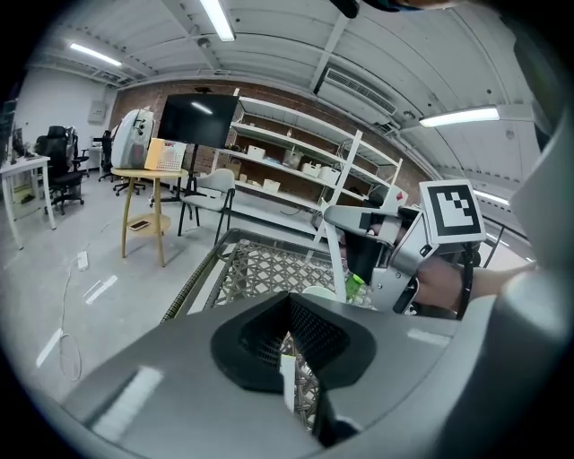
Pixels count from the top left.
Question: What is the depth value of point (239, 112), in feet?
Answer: 6.6 ft.

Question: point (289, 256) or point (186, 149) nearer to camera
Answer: Point (289, 256).

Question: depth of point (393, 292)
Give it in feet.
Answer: 0.4 ft.

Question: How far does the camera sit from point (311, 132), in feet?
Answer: 7.3 ft.

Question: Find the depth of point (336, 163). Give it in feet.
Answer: 7.6 ft.

